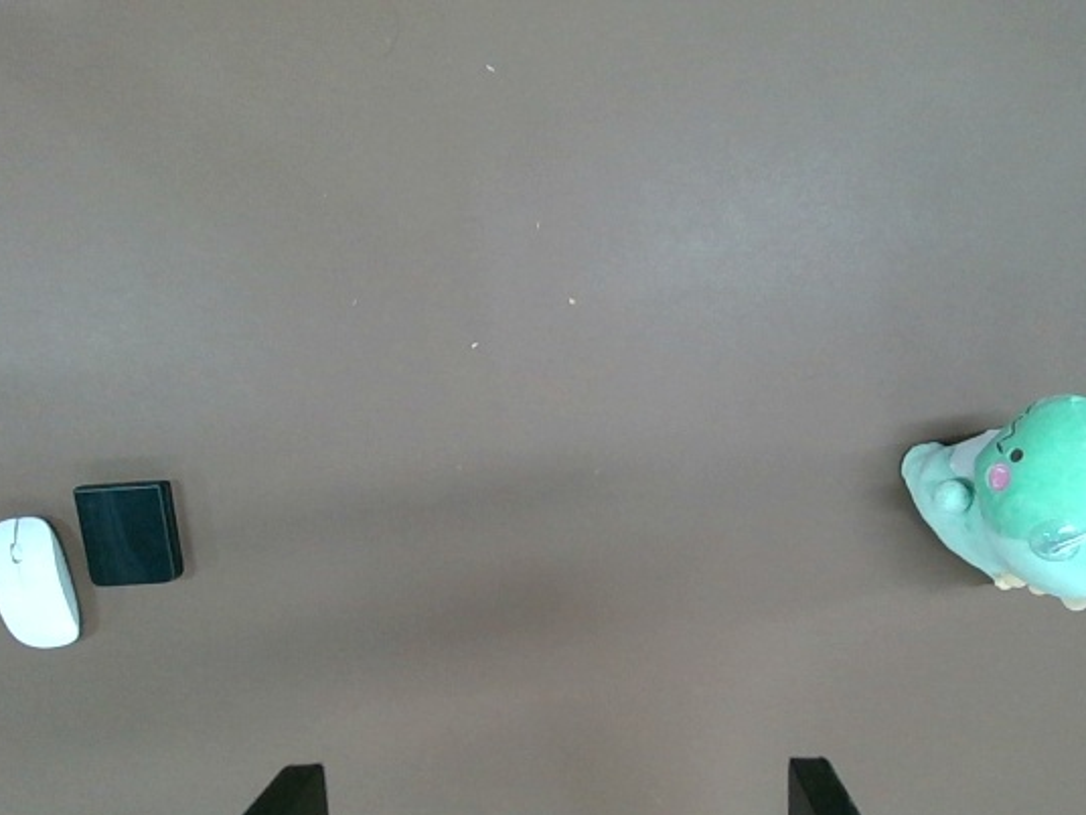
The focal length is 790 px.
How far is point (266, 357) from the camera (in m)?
0.617
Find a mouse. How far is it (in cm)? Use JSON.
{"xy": [31, 582], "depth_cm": 63.0}
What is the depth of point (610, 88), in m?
0.573
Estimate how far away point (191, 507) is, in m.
0.642
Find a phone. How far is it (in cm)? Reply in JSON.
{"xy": [128, 532], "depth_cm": 62.9}
